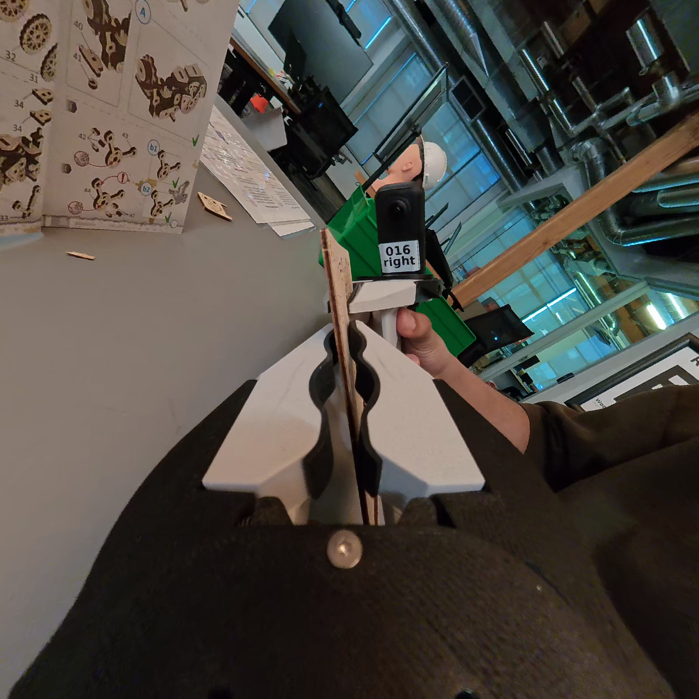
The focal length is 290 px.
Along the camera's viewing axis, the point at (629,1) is 237.3 centimetres out.
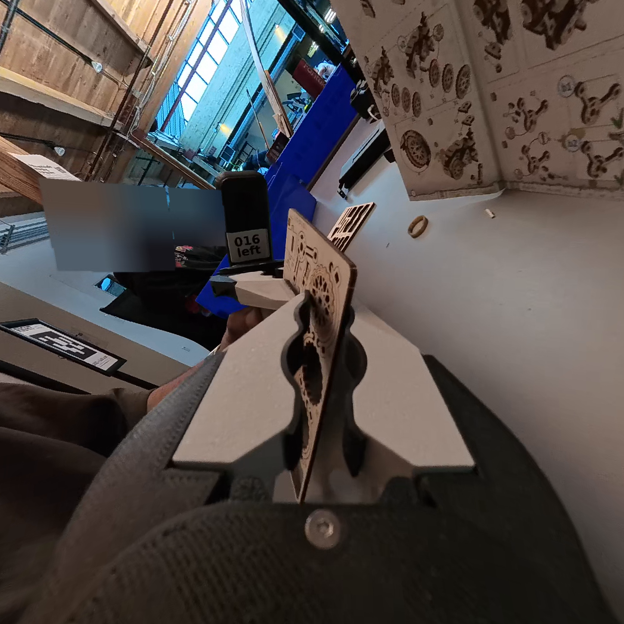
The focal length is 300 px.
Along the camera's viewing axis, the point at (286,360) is 9.4 centimetres out.
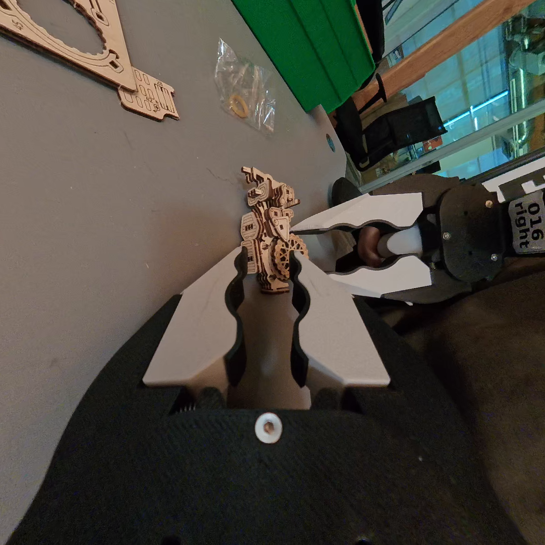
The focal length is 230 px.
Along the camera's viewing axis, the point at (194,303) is 9.0 centimetres out.
